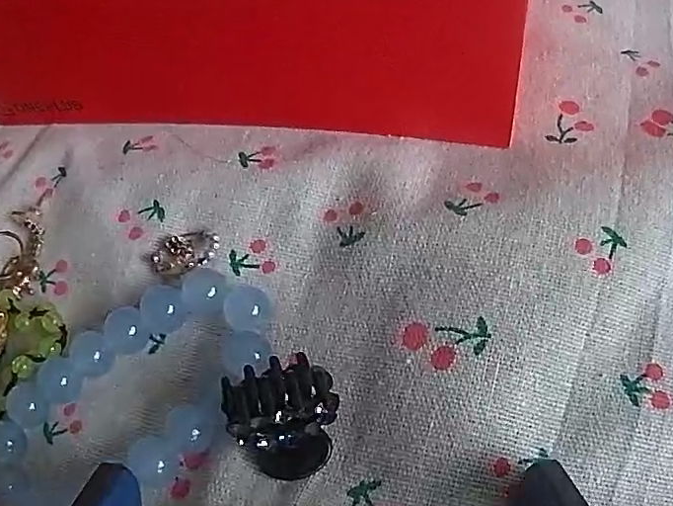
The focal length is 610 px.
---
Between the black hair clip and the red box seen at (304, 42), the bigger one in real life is the red box.
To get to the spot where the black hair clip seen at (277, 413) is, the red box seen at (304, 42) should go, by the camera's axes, 0.004 metres left, 0.086 metres down and 0.016 metres back.
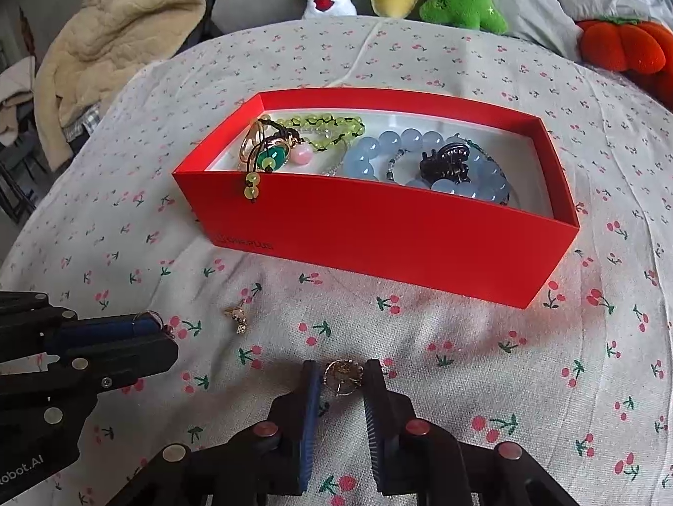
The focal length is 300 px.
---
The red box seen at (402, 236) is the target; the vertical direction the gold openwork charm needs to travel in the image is up.
